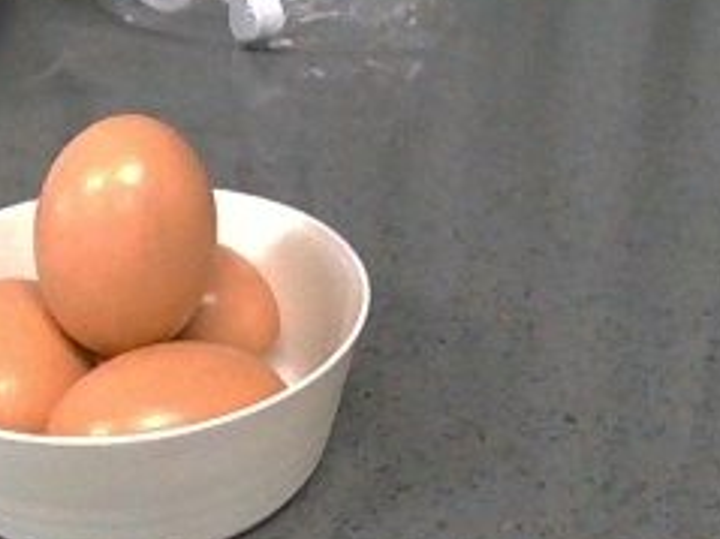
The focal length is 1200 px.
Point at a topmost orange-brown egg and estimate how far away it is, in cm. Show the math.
Location: (128, 203)
Edge pixels: (125, 115), (125, 350)
Apparent span = 350 − 115 = 235 px
Real span ≈ 5.3 cm
Distance = focal length × real span / apparent span = 1200 × 5.3 / 235 = 27.1 cm
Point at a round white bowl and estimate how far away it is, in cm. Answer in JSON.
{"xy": [155, 495], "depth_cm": 25.0}
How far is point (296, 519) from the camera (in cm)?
28.6
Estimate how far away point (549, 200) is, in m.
0.43
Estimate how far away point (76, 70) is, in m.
0.56
